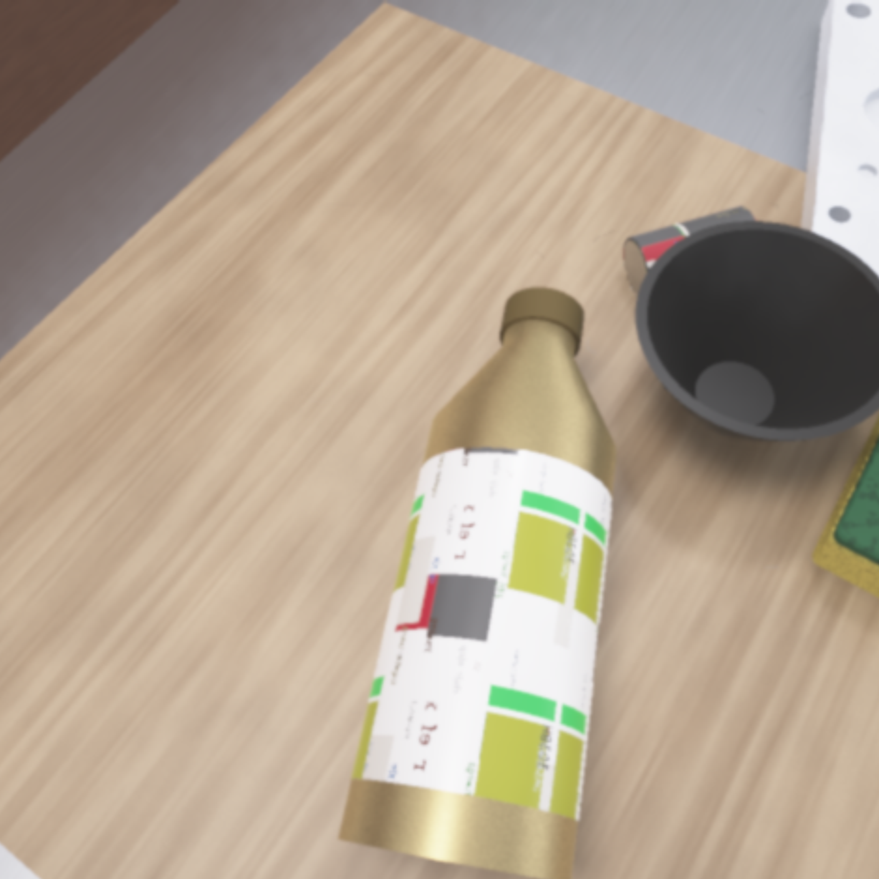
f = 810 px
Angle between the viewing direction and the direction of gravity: 28°
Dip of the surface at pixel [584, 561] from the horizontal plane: 52°
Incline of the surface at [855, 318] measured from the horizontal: 62°
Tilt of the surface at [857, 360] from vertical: 28°
